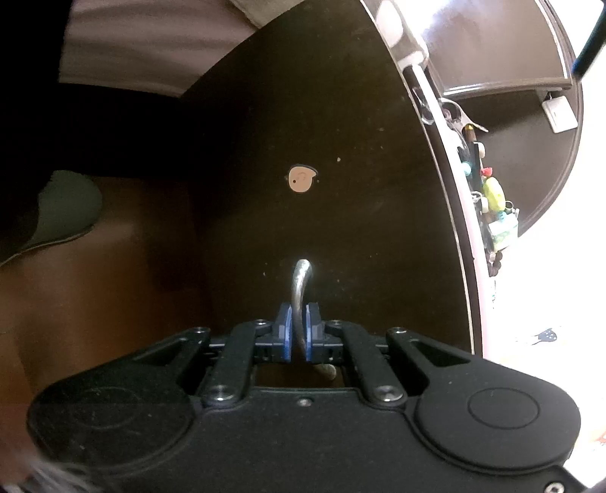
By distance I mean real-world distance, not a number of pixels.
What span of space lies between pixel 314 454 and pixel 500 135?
26.13 inches

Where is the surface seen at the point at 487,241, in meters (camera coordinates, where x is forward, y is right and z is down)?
(0.349, 0.259, -0.015)

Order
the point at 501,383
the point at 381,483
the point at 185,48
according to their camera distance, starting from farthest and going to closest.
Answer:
1. the point at 185,48
2. the point at 501,383
3. the point at 381,483

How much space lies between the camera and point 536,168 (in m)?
0.435

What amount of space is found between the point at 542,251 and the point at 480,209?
1.132 feet

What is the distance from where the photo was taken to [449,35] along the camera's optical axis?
14.37 inches

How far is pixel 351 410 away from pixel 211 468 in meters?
0.031

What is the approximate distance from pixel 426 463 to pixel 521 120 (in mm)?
679

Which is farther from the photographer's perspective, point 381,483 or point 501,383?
point 501,383

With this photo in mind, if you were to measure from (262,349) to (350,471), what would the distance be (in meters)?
0.063

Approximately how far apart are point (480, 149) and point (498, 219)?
0.335 ft

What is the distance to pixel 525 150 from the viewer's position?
44.3 centimetres

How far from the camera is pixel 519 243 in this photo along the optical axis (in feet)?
1.637

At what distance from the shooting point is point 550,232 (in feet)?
1.495

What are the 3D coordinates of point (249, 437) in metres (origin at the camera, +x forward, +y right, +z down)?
(0.043, -0.011, 0.034)

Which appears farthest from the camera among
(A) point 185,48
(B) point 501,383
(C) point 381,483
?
(A) point 185,48

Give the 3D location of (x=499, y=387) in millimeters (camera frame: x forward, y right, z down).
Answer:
(51, 47, 33)

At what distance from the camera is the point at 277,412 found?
2.04 inches

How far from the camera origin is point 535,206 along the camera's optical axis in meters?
0.446

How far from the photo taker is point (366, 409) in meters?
0.053

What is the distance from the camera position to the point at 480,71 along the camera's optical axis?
1.160 feet

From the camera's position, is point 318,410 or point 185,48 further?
point 185,48

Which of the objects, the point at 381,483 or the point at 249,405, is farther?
the point at 249,405
